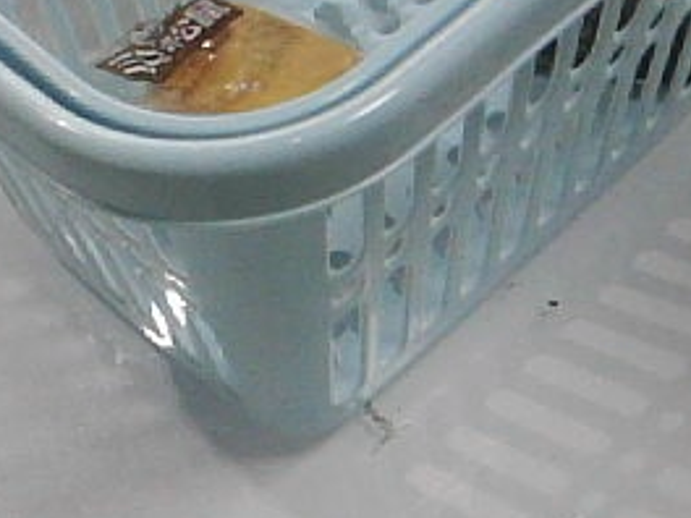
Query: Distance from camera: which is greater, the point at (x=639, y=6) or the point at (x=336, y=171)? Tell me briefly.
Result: The point at (x=639, y=6).
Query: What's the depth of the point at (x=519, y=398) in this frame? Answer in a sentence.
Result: The depth is 43.0 centimeters.
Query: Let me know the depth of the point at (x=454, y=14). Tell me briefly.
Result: Approximately 27.6 centimeters.
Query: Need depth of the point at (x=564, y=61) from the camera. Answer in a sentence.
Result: That's 36.2 centimeters.
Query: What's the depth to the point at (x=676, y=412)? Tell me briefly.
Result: 42.3 centimeters.
